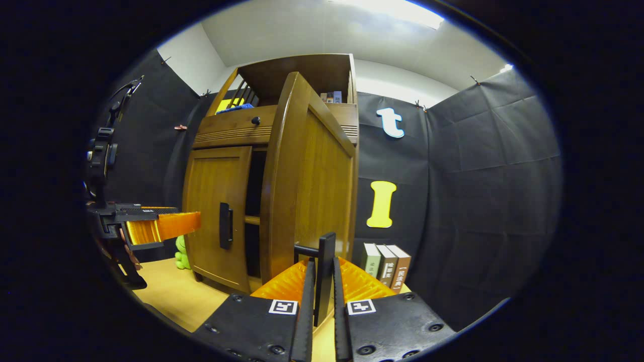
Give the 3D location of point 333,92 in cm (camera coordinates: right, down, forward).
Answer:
(5.1, -50.9, 66.6)

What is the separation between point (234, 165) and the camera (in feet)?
1.349

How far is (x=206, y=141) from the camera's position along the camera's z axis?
43.3 cm

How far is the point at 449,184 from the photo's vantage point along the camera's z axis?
756mm

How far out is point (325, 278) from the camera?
0.117m

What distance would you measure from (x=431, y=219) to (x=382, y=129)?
760 mm

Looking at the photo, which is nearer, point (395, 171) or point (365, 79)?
point (395, 171)

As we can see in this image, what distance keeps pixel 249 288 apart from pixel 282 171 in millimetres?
492

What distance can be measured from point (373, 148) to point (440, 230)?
0.733 metres

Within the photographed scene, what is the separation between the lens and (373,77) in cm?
132.2

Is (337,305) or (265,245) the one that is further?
(265,245)

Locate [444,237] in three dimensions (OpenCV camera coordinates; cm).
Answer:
(72.1, 35.8, 71.3)

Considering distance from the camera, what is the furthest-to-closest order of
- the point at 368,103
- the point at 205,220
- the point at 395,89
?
1. the point at 395,89
2. the point at 368,103
3. the point at 205,220

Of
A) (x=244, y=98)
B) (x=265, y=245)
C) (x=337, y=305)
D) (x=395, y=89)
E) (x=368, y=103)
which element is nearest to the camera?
(x=337, y=305)

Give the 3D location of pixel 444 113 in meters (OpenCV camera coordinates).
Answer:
(0.848, -0.563, 0.782)

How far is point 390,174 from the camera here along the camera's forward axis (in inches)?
37.47

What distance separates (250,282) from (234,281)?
0.058 metres

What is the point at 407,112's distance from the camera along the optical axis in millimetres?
1004

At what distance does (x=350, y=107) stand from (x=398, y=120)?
798 millimetres

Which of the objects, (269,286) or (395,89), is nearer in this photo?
(269,286)

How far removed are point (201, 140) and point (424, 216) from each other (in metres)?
1.294

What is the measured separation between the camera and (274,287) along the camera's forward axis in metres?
0.081

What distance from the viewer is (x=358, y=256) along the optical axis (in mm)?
917
